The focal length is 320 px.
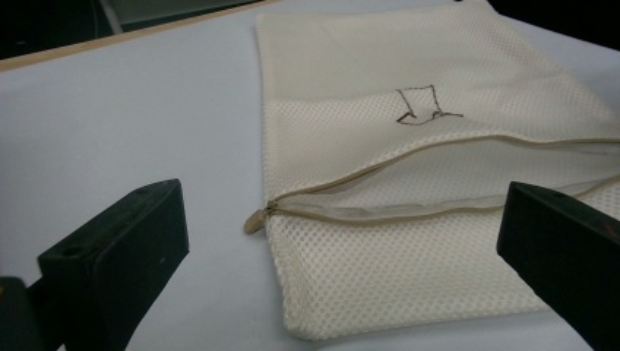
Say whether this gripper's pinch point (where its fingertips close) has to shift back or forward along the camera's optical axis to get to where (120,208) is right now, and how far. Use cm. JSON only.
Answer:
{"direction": "back", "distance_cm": 4.0}

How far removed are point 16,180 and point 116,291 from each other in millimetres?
233

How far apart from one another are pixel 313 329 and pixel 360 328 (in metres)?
0.023

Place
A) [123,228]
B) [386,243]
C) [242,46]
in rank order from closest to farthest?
[123,228] < [386,243] < [242,46]

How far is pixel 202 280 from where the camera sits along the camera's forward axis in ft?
0.575

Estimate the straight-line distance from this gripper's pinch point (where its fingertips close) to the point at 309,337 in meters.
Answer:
0.083

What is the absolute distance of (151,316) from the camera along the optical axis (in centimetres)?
16.1

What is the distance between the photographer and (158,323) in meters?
0.159

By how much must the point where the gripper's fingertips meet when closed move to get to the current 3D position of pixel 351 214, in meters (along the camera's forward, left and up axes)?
(0.081, -0.016, -0.016)

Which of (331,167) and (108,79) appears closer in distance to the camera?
(331,167)

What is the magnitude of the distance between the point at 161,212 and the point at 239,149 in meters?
0.174

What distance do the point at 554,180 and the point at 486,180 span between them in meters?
0.050

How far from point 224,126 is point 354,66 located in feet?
0.492

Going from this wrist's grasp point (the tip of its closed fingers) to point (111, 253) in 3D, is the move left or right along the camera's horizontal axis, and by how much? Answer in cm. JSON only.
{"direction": "left", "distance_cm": 4.7}

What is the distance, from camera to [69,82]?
0.307 m

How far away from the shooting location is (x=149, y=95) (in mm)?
294

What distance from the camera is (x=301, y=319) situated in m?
0.158

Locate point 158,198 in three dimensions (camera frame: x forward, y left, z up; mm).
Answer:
(78, 38, -6)

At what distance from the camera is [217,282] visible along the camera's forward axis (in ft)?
0.571

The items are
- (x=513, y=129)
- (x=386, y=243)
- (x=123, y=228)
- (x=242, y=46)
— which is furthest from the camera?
(x=242, y=46)

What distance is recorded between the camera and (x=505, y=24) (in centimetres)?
36.4

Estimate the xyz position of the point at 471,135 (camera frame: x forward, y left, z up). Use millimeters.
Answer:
(191, -97, 25)

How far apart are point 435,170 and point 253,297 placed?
5.82 inches

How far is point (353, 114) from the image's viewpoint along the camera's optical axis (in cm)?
26.8

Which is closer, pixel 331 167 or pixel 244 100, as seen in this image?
pixel 331 167

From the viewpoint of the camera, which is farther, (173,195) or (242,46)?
(242,46)

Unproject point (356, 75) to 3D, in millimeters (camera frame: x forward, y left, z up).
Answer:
(315, -45, 100)
